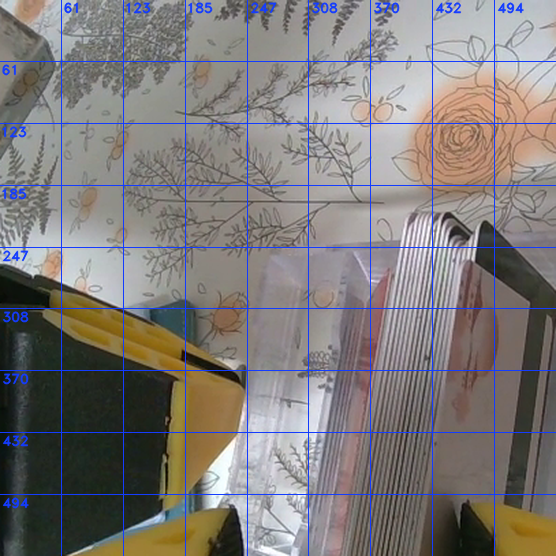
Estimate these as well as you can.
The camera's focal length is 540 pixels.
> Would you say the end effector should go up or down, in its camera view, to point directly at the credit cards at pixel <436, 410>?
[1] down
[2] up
2
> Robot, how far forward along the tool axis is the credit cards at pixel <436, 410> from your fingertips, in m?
0.007 metres.
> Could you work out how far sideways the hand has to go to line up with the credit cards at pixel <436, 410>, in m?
0.015 metres to the right.
